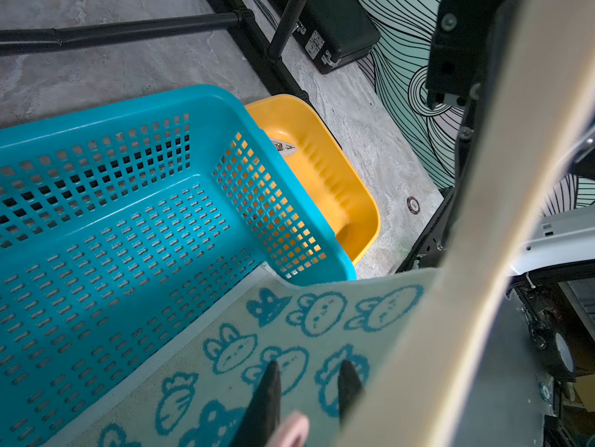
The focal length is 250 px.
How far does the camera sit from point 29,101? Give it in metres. 0.280 m
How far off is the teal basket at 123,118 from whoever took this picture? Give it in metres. 0.217 m
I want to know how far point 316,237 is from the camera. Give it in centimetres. 28.3 cm
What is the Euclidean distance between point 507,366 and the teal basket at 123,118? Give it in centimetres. 80.1 cm
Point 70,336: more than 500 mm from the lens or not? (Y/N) N
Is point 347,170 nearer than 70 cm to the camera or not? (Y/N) Y
